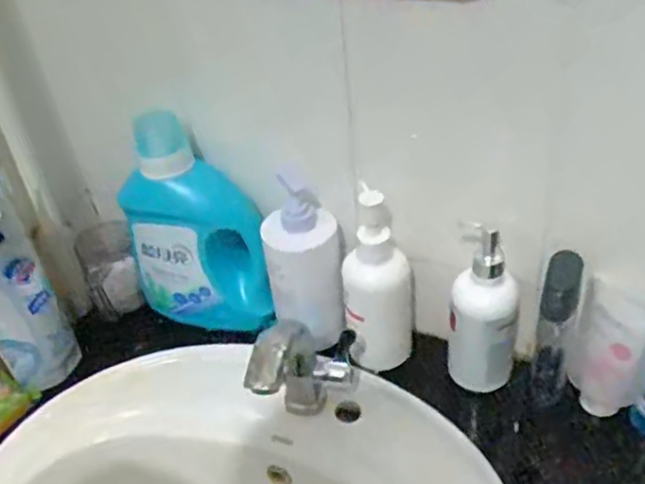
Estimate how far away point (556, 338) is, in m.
0.649
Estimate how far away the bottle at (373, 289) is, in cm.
71.6
